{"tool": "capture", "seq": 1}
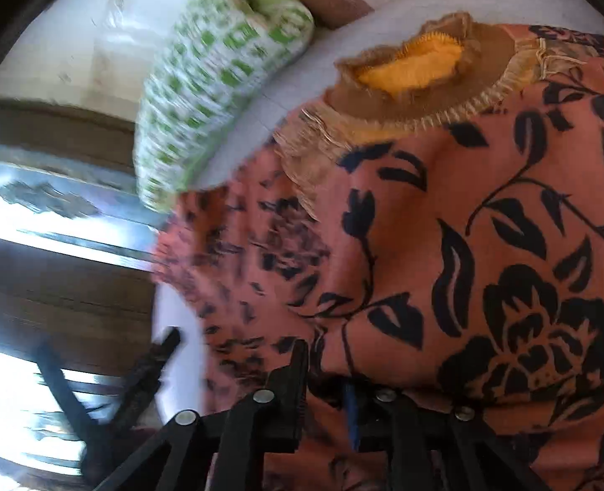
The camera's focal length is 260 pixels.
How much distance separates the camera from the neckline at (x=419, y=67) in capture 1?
136 mm

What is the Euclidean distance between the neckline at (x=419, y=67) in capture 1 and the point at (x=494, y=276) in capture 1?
153 mm

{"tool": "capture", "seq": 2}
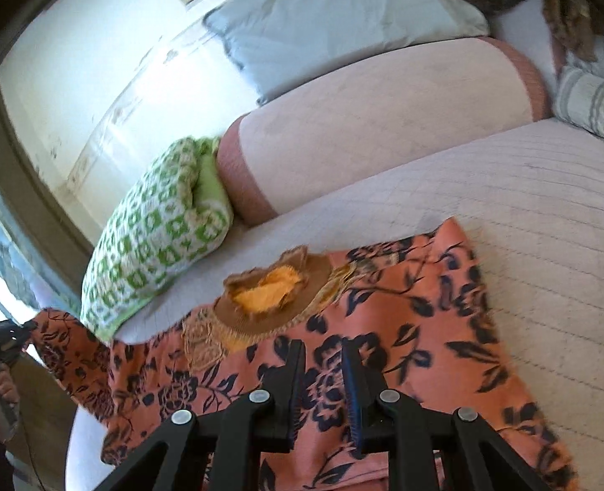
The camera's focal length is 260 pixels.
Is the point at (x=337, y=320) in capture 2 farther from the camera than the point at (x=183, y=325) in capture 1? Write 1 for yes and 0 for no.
0

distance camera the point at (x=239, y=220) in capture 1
257 mm

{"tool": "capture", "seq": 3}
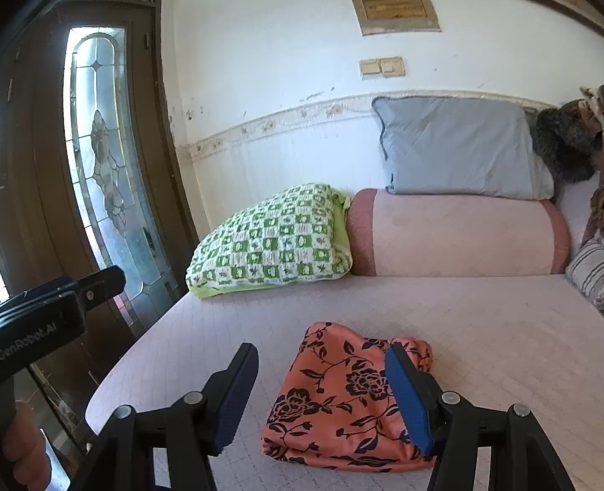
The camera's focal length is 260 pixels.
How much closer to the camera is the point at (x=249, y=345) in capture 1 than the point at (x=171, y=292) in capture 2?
254 mm

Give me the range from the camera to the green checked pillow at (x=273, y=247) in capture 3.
700 mm

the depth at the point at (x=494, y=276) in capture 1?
70 mm

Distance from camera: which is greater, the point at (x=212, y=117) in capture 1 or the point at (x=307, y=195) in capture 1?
the point at (x=212, y=117) in capture 1

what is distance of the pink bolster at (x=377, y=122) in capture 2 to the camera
401 mm

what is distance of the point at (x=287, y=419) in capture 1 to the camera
68 mm

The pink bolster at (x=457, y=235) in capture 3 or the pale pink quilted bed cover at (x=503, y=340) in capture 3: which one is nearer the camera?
the pale pink quilted bed cover

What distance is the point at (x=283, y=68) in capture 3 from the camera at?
907 mm

